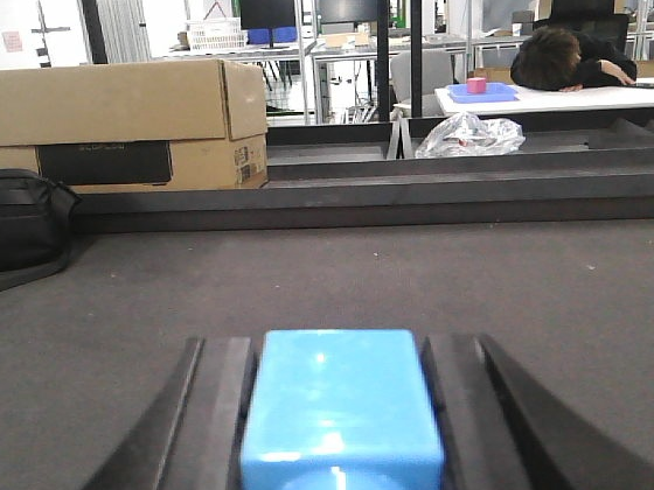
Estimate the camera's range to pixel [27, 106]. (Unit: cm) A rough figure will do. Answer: About 98 centimeters
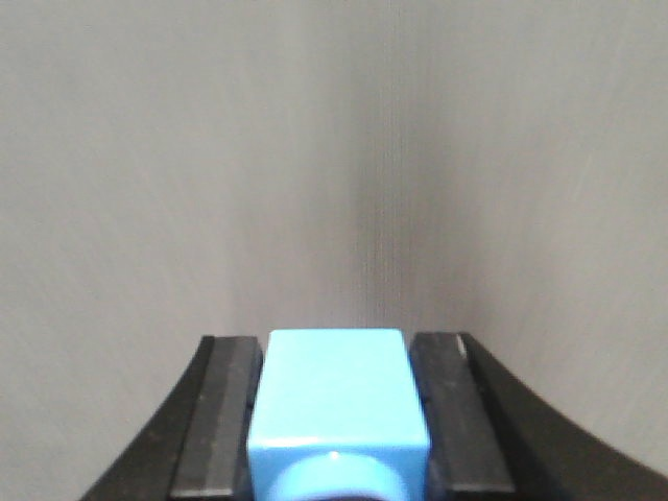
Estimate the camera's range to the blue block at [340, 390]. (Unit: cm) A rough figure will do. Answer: About 9 centimeters
